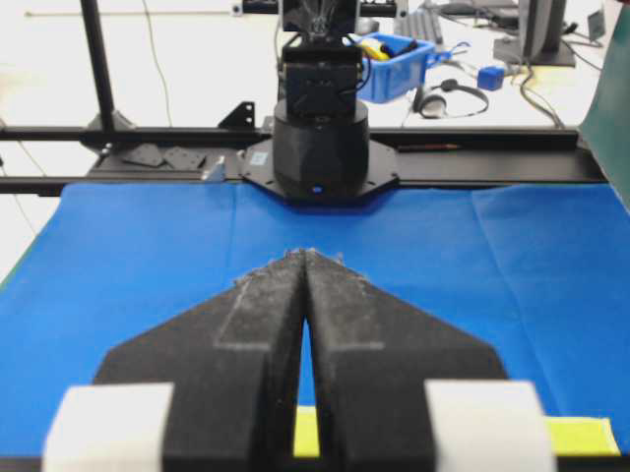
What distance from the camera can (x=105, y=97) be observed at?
0.936 meters

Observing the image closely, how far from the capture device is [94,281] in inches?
25.91

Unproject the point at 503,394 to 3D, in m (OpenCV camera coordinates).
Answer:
(0.024, 0.018, 0.079)

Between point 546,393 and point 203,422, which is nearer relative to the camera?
point 203,422

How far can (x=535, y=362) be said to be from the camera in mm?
557

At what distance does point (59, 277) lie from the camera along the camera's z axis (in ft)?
2.180

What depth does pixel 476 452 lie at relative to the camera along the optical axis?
7.8 centimetres

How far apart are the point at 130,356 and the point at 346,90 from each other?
679 millimetres

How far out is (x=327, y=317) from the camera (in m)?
0.107

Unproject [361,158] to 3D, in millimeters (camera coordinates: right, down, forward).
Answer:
(64, -110, 812)

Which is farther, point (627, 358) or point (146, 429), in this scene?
point (627, 358)

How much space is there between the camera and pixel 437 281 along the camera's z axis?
663 millimetres

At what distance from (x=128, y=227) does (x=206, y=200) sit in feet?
0.356

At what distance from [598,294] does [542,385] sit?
6.30 inches

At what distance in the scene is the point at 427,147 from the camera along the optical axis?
95.4 cm

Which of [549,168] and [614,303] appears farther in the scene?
[549,168]

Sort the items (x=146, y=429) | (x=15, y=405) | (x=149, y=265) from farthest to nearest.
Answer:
(x=149, y=265) > (x=15, y=405) > (x=146, y=429)

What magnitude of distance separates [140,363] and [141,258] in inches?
25.08

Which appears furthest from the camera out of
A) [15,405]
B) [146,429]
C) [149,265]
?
[149,265]

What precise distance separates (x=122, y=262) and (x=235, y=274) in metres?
0.128

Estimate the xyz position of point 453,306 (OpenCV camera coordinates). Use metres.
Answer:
(0.139, 0.060, 0.626)

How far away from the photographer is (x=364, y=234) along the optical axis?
0.744 meters

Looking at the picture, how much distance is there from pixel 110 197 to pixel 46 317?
0.250 metres
